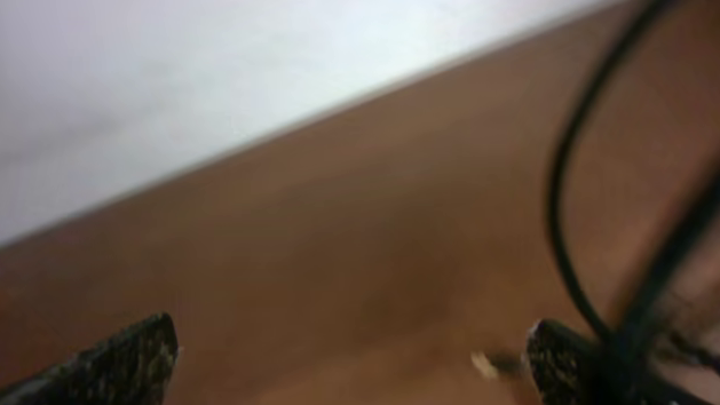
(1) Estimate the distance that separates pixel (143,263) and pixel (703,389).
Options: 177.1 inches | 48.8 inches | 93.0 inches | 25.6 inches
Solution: 25.6 inches
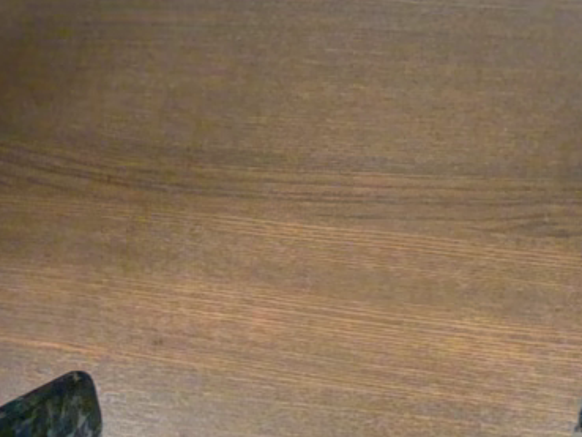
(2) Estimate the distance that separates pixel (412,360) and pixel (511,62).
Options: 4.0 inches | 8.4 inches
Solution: 8.4 inches
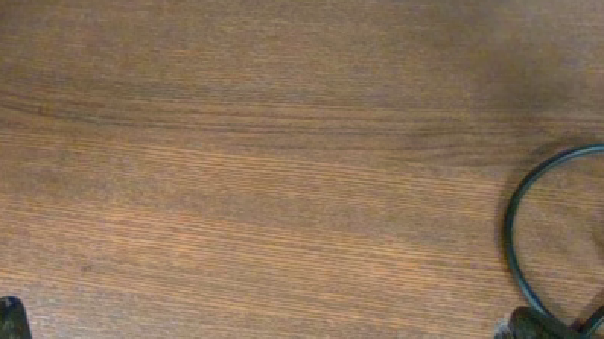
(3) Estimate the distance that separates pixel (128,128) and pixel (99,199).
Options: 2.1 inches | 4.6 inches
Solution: 2.1 inches
